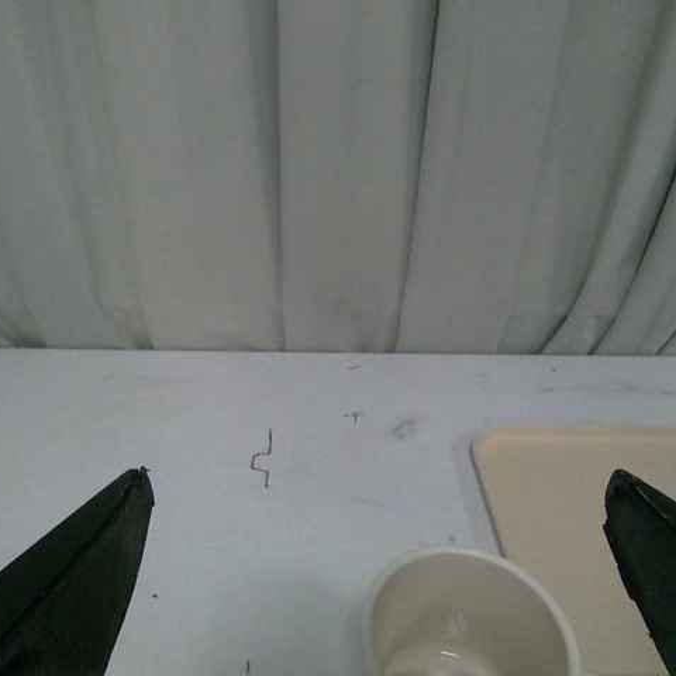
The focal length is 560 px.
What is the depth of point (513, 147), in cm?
45.3
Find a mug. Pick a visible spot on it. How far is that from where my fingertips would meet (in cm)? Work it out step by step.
Where the fingertips would meet: pixel (365, 464), depth ≈ 10.2 cm
Mug: pixel (471, 617), depth ≈ 30.7 cm
Ahead = object depth − fingertip depth = 30.7 − 10.2 = 20.5 cm
Right of the fingertips ≈ 7.6 cm
Down from the fingertips ≈ 12.8 cm
Distance = √(ahead² + right² + down²) = √(20.5² + 7.6² + 12.8²) = 25.3 cm
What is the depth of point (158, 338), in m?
0.594
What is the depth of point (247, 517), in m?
0.414
